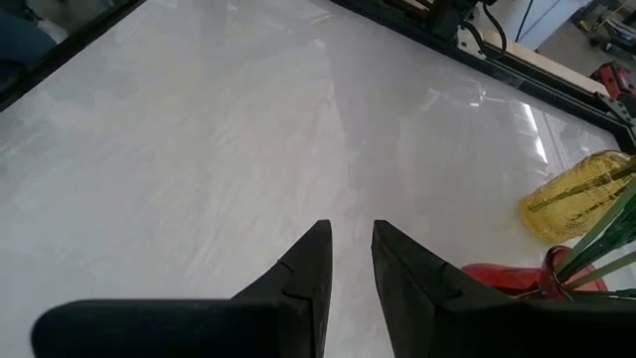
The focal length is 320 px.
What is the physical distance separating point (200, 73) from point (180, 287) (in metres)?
0.218

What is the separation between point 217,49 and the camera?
1.166 ft

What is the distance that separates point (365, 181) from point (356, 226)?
54 mm

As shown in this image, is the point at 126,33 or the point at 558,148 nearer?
the point at 126,33

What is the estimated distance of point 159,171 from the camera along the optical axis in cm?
25.5

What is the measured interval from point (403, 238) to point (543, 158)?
1.526 ft

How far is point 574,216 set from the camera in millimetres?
324

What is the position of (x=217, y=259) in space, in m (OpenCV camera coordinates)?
(-0.076, 0.057, 0.231)

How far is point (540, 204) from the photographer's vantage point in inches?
13.99

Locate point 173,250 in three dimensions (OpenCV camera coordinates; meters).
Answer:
(-0.105, 0.049, 0.225)

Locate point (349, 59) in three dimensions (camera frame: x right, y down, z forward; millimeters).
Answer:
(37, -162, 427)

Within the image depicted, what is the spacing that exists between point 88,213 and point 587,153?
2.121 feet

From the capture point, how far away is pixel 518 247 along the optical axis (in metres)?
0.341

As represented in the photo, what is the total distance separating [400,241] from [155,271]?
18.9 centimetres

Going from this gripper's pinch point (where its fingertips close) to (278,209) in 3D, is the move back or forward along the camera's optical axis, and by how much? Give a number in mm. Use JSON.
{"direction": "forward", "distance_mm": 163}

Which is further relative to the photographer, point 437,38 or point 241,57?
point 437,38

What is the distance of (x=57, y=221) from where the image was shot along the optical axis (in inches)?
8.29

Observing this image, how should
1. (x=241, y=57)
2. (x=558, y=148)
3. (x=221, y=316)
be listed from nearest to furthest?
(x=221, y=316) → (x=241, y=57) → (x=558, y=148)

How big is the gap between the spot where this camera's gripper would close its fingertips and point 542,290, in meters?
0.175

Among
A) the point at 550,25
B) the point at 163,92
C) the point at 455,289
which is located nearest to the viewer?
the point at 455,289

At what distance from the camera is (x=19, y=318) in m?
0.177

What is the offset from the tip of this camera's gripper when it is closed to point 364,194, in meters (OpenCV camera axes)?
(0.031, -0.005, 0.203)

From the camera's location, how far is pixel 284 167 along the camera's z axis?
299 millimetres

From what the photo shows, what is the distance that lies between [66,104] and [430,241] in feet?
1.119

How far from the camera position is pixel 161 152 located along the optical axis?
266mm

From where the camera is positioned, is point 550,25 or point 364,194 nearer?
point 364,194

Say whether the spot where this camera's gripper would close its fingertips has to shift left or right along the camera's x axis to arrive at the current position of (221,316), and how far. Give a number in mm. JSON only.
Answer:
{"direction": "left", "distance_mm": 21}
